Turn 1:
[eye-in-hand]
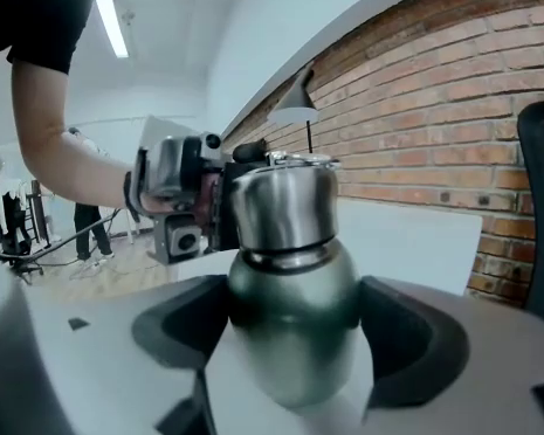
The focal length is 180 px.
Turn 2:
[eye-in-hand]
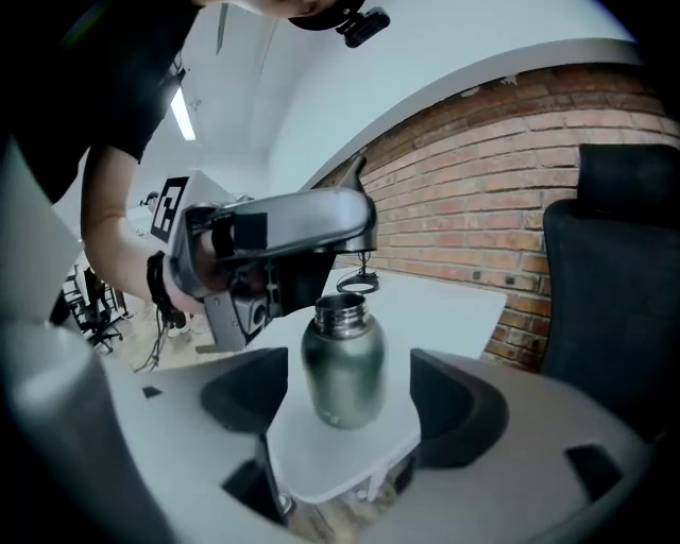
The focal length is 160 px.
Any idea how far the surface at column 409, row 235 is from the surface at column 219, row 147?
4373 mm.
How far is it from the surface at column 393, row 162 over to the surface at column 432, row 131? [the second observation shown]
225 mm.
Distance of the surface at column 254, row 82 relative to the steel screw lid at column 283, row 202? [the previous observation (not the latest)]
1287 mm.
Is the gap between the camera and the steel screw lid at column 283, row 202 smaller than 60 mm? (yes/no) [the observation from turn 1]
No.
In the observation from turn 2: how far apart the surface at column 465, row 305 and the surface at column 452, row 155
501 mm.
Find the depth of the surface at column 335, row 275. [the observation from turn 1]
89 mm.
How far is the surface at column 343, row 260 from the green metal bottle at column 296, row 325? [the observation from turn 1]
42 mm.
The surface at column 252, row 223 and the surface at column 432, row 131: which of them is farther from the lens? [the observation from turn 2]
The surface at column 432, row 131.
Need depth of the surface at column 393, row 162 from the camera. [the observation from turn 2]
653 mm.
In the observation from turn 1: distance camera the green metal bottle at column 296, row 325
86 mm.
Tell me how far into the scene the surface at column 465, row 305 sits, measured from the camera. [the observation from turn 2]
345 mm.
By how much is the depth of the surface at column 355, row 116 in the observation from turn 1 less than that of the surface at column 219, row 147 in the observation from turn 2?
1955 mm.
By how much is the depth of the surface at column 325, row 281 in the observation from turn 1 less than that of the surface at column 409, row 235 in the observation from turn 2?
563 mm.
